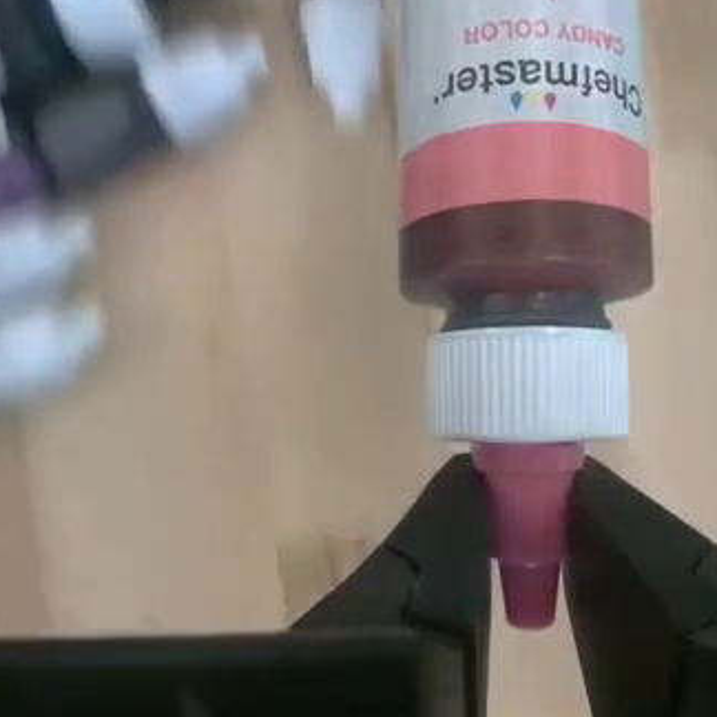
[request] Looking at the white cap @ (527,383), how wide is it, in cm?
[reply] 1.4 cm
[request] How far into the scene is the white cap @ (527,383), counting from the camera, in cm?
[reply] 8.9 cm
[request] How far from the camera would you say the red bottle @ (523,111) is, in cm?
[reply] 8.7 cm
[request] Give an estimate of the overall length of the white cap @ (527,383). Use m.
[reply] 0.026 m
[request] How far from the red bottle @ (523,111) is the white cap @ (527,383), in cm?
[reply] 3.3 cm
